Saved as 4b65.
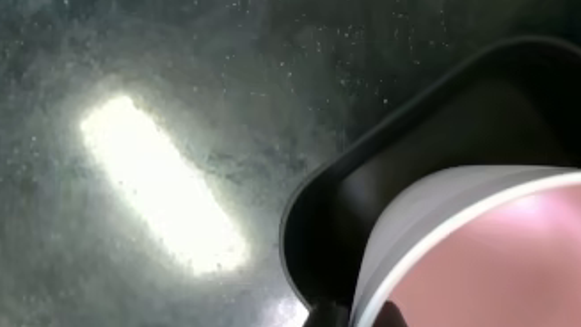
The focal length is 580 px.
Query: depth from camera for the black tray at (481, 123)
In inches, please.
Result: 6.8
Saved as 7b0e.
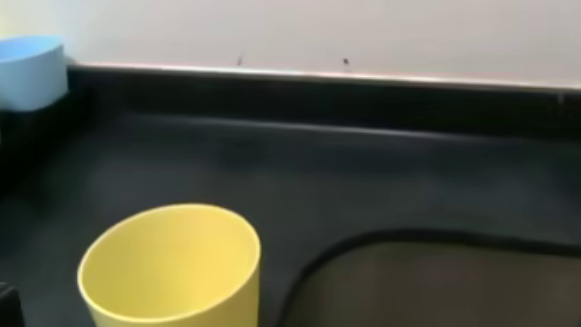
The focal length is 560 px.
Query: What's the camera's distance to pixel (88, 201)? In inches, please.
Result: 17.2
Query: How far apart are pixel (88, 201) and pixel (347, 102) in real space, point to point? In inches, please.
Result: 9.2
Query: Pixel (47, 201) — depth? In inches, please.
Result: 17.3
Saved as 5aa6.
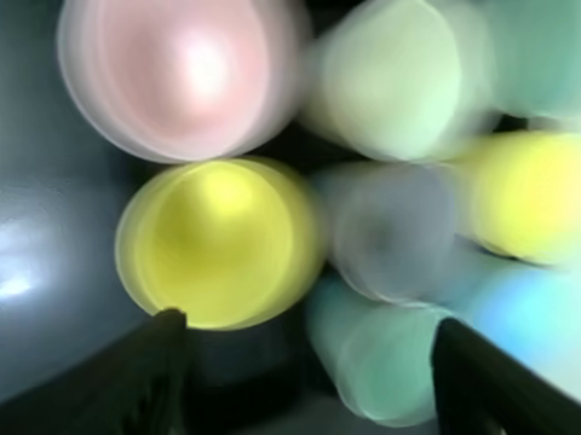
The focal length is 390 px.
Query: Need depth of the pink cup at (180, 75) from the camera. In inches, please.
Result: 6.1
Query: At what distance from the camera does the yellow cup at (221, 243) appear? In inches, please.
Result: 7.0
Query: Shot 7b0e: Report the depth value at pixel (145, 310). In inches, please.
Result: 10.9
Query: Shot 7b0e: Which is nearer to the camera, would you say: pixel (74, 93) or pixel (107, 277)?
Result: pixel (107, 277)
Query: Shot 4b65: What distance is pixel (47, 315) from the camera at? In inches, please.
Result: 7.5
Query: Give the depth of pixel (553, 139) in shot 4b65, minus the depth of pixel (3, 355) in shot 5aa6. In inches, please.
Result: -1.9
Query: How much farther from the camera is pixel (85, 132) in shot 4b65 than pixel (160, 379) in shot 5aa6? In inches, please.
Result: 3.5
